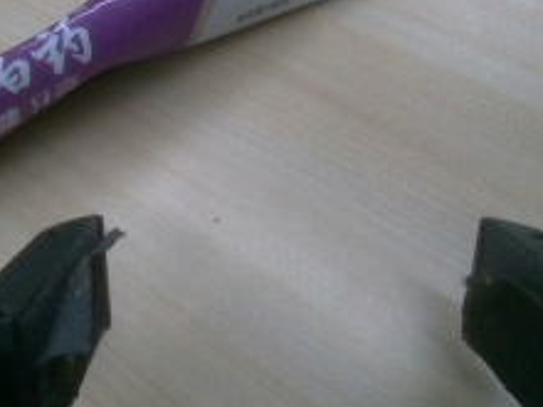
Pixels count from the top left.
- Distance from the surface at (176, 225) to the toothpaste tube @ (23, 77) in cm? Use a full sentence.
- The straight-line distance between the toothpaste tube @ (23, 77) and the surface at (176, 225) is 4.9 cm.
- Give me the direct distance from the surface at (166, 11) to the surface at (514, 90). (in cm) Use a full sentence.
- The distance from the surface at (166, 11) to the surface at (514, 90) is 9.2 cm.
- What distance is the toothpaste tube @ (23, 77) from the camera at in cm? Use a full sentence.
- From the viewpoint of this photo, the toothpaste tube @ (23, 77) is 11.6 cm away.
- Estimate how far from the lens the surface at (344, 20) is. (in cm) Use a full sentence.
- The depth of the surface at (344, 20) is 15.8 cm.
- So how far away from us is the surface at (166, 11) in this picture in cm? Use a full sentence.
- The camera's distance to the surface at (166, 11) comes out to 12.9 cm.
